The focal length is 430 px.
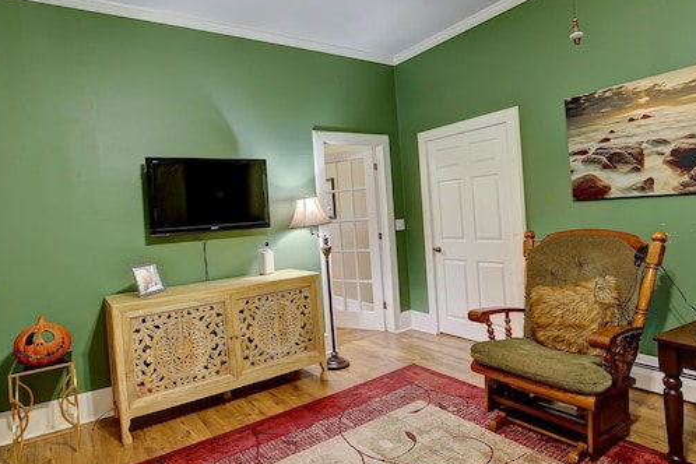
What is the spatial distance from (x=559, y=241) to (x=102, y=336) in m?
3.11

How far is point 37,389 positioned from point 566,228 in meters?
3.83

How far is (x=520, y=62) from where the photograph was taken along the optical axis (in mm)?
3440

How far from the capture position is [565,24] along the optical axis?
10.3 feet

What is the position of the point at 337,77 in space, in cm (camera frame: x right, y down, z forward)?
(-11, -151, 411)

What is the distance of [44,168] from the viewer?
2.68m

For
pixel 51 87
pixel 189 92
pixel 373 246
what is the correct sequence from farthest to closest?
pixel 373 246, pixel 189 92, pixel 51 87

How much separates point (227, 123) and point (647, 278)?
9.83ft

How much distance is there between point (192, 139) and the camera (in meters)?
3.26

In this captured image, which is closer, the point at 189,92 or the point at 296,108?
the point at 189,92

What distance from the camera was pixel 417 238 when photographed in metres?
4.50

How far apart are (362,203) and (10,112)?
3.13 m

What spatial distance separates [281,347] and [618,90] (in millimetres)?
2902

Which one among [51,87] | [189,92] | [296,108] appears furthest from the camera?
[296,108]

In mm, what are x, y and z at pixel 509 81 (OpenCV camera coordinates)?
(1312, -1234, 3529)

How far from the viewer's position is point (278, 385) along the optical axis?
3.27 metres

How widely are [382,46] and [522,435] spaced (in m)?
3.51

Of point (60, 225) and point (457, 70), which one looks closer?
point (60, 225)

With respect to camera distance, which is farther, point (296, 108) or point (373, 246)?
point (373, 246)

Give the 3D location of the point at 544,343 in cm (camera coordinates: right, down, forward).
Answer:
(113, 64, 256)

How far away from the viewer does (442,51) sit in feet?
13.2

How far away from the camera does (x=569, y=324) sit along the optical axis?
2.48 m

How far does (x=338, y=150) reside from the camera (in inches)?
185
